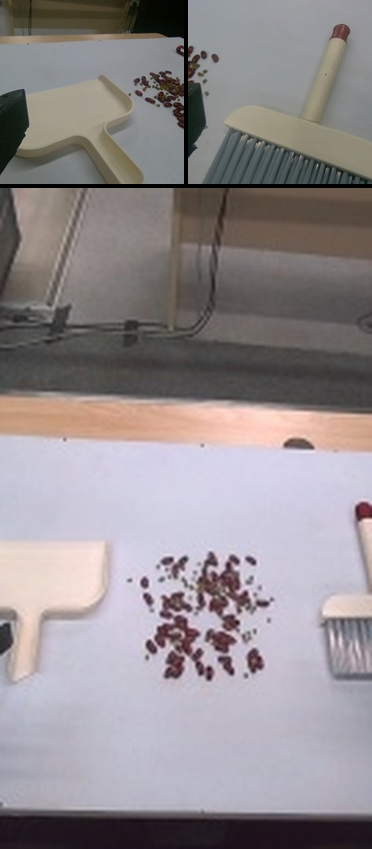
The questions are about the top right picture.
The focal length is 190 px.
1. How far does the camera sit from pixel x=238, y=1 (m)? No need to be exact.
0.34 m
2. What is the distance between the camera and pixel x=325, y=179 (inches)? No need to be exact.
6 in
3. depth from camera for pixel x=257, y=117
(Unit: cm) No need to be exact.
19 cm
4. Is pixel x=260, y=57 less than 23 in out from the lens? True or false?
true
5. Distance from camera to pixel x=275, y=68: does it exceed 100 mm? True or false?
true
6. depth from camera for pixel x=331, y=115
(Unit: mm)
200 mm
